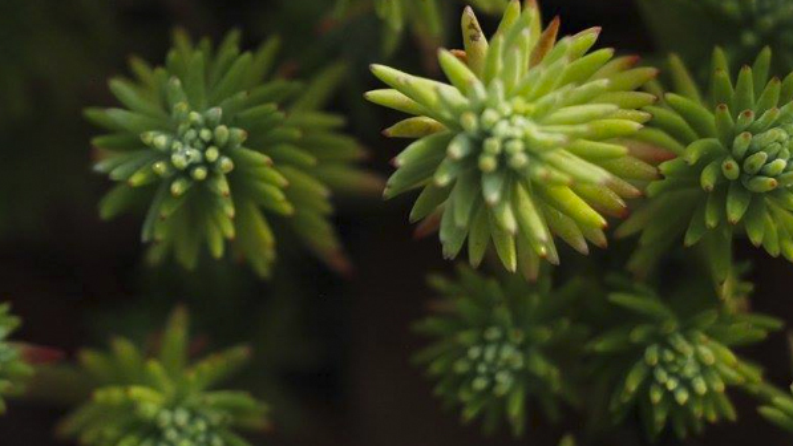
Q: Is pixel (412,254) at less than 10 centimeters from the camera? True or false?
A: false
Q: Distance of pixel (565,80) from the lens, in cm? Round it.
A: 20 centimeters
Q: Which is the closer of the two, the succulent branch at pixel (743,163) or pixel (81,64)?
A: the succulent branch at pixel (743,163)
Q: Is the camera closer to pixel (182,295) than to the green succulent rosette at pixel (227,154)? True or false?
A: false
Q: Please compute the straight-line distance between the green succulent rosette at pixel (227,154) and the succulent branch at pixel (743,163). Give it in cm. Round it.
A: 5 centimeters
